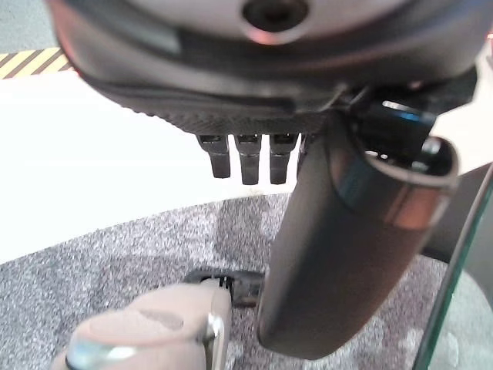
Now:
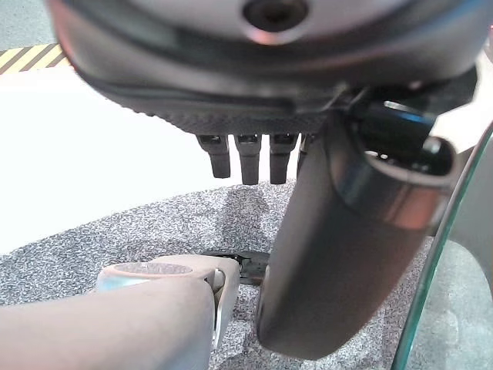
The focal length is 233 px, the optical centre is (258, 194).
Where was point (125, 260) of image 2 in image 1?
[107, 280]
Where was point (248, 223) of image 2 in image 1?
[240, 240]
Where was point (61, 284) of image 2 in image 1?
[39, 305]
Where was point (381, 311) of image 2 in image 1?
[379, 334]
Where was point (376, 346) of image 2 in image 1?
out of view
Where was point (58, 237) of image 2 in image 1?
[38, 255]
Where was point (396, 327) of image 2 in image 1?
[395, 351]
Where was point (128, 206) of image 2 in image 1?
[113, 223]
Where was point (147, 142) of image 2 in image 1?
[135, 154]
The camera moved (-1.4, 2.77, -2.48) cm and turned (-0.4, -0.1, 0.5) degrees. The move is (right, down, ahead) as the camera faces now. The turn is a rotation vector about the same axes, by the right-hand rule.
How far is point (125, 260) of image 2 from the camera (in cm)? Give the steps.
Same point in image 1: (107, 280)
Lens distortion: small
Without the rotation = (107, 280) rotated by (0.4, 0.1, -0.5) degrees = (109, 279)
Shift in y = 279 - 260 = 19 px
Pixels from centre = 279 - 194 = 85 px
Depth = (focal length · move down - pixels from centre · move ahead) / shift = (233 · 2.77 - 85 · (-2.48)) / 19 = (645.41 - (-210.8)) / 19 = 856.21 / 19 = 45.1 cm
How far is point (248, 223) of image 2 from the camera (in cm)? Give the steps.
Same point in image 1: (240, 240)
Lens distortion: small
Without the rotation = (240, 240) rotated by (0.4, 0.1, -0.5) degrees = (241, 238)
Shift in y = 238 - 223 = 15 px
Pixels from centre = 238 - 194 = 44 px
Depth = (focal length · move down - pixels from centre · move ahead) / shift = (233 · 2.77 - 44 · (-2.48)) / 15 = (645.41 - (-109.12)) / 15 = 754.53 / 15 = 50.3 cm
